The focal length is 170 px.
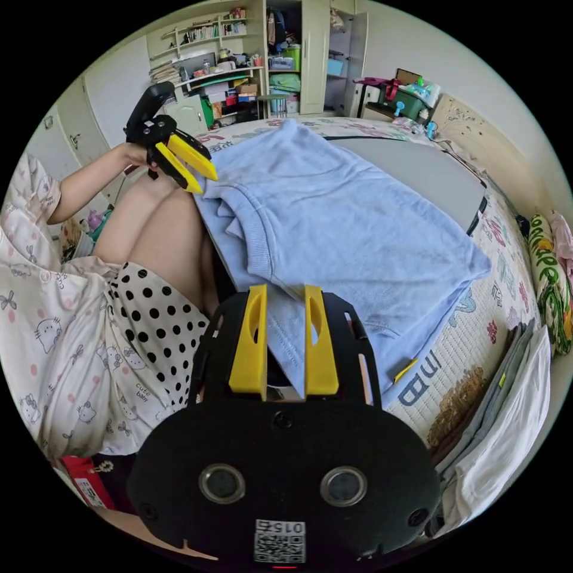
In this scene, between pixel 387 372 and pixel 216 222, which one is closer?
pixel 387 372

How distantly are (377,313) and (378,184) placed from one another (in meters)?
0.30

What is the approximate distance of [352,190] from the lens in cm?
29.7

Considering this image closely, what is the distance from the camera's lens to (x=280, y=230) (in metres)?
0.26

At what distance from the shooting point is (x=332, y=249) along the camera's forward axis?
0.25 m

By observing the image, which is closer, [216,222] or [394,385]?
[394,385]

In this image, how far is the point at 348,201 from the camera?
0.926 feet

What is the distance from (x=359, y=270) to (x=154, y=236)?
1.336 feet

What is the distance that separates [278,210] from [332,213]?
0.09 meters

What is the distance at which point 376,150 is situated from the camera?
467mm

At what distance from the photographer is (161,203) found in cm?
33.5

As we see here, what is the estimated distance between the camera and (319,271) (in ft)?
0.79

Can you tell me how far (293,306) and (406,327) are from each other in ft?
0.56

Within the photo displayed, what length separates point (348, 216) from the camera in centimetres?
26.8

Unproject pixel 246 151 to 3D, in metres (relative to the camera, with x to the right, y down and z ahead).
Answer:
(-0.113, -0.408, 0.395)

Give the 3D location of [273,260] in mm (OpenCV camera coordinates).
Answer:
(-16, -43, 242)

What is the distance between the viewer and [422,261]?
24.3 cm

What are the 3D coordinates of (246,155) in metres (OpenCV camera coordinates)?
(-0.110, -0.385, 0.387)

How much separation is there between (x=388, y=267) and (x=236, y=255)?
0.24 m

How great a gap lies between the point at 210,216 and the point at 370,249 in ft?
0.96
